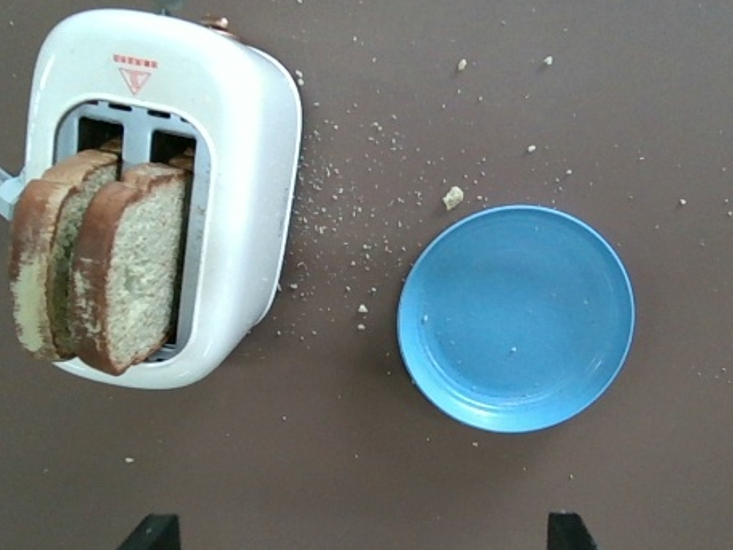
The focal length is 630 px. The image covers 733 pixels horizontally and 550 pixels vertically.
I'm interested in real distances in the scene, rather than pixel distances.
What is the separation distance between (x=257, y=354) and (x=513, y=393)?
0.23 m

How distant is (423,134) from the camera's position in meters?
0.50

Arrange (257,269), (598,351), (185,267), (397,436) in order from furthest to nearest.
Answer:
(397,436) > (598,351) > (257,269) > (185,267)

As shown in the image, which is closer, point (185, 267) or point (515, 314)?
point (185, 267)

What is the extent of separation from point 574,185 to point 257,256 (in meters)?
0.26

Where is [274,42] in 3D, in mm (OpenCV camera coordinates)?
(-71, -181, 494)

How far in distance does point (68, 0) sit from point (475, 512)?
552mm

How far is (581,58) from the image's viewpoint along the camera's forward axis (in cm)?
48.4

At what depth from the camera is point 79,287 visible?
301 mm

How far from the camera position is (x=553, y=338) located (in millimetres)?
529

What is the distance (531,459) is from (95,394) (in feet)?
1.31

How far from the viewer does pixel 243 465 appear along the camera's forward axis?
57.6 centimetres

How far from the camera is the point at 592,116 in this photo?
49.3cm

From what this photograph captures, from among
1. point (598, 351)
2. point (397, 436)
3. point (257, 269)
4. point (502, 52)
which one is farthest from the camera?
point (397, 436)

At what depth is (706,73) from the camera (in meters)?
0.48

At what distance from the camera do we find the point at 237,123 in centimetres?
35.4

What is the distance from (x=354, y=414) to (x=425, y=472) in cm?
8.7

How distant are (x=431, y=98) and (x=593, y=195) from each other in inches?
6.11

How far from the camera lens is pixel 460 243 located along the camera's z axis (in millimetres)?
509

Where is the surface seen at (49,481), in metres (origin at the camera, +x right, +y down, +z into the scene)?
(-0.294, 0.192, 0.589)

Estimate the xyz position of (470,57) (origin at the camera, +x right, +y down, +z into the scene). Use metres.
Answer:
(0.082, -0.171, 0.488)

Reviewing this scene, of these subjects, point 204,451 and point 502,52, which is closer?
point 502,52

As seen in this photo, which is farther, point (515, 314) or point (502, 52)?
point (515, 314)
